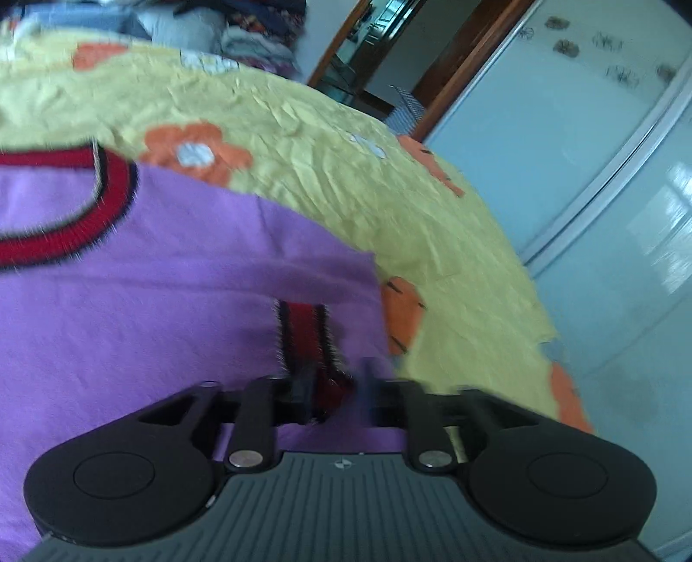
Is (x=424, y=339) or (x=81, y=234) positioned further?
(x=424, y=339)

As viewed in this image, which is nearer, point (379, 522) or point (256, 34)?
point (379, 522)

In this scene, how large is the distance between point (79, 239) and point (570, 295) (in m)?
0.806

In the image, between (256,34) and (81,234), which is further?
(256,34)

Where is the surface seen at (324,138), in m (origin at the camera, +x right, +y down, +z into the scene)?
(-0.022, -0.181, 0.355)

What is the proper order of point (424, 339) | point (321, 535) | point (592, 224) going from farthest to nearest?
point (592, 224), point (424, 339), point (321, 535)

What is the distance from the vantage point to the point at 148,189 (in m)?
0.174

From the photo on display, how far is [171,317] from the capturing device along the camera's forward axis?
138mm

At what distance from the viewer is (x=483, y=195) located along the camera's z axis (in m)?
0.935

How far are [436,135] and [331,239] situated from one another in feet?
3.998

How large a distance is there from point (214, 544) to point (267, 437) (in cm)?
3.2

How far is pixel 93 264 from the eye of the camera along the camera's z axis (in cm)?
12.8

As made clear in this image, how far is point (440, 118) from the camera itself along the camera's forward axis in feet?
3.855

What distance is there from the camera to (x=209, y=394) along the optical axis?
3.36 inches

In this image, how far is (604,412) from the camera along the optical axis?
449 mm

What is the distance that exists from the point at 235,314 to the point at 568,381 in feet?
1.264

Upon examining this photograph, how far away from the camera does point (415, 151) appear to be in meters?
0.531

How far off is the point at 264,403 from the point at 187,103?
329mm

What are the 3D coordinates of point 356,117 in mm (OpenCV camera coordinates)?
(24, -295, 492)

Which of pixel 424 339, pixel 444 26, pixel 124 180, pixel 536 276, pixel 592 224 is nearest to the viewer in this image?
pixel 124 180

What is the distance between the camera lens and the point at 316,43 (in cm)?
167.7

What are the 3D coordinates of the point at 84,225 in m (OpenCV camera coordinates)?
(-0.145, -0.036, 0.135)

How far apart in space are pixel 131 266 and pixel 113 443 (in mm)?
115
